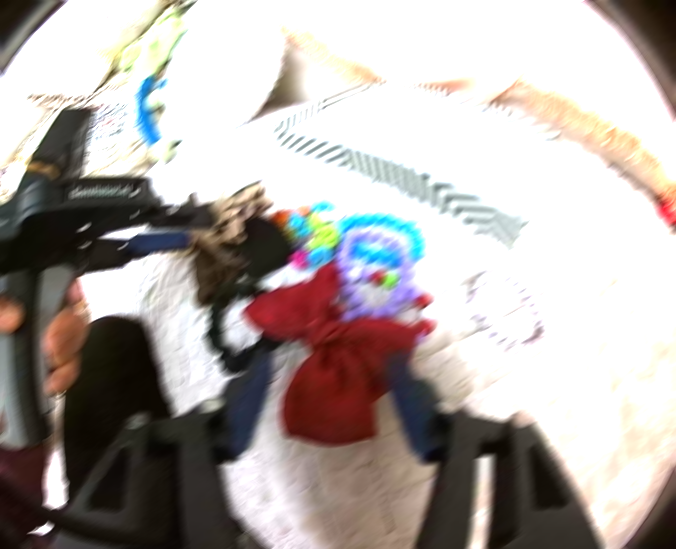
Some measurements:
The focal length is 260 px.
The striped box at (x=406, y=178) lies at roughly 20 cm from the camera.
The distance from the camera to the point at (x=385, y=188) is 23 cm.
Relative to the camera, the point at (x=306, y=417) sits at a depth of 11 cm.
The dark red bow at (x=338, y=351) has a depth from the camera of 13 cm.
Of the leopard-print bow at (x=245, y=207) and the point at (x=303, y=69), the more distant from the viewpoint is the point at (x=303, y=69).
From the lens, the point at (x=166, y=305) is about 22 cm away.
